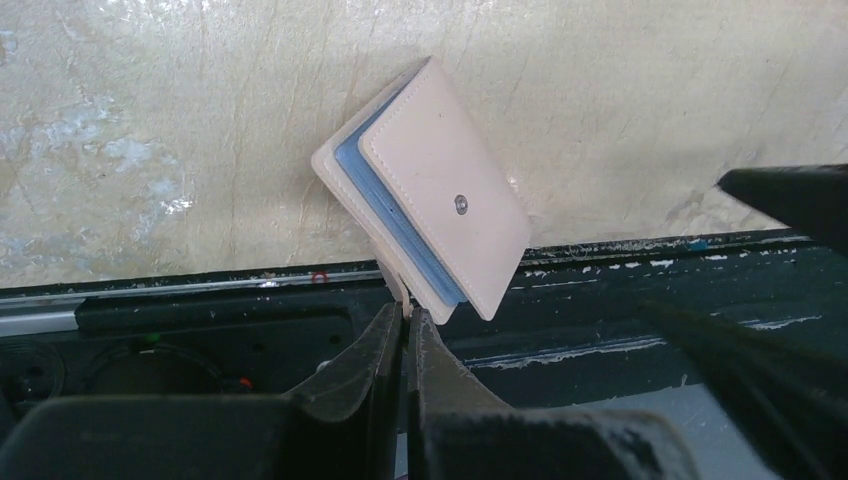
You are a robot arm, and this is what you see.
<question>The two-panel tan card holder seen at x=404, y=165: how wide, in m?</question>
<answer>0.11 m</answer>
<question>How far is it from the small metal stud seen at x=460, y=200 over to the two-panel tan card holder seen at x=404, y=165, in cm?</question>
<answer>3 cm</answer>
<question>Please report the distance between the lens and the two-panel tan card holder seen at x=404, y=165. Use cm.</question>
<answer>17 cm</answer>
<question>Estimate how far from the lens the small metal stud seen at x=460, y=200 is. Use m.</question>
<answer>0.19 m</answer>
